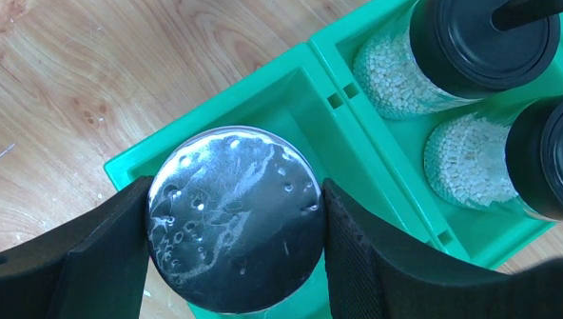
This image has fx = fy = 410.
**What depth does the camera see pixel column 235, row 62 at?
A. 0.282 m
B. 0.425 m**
A. 0.282 m

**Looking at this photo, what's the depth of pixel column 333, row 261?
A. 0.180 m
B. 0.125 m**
B. 0.125 m

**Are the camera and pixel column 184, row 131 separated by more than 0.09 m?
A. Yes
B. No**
A. Yes

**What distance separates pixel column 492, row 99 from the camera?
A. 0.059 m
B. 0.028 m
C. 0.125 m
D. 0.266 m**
D. 0.266 m

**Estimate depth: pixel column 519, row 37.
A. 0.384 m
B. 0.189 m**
B. 0.189 m

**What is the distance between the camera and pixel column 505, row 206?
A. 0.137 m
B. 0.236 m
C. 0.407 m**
B. 0.236 m

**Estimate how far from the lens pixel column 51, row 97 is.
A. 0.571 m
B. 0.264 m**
B. 0.264 m

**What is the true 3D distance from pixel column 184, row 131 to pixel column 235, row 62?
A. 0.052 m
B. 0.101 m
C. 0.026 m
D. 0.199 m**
B. 0.101 m

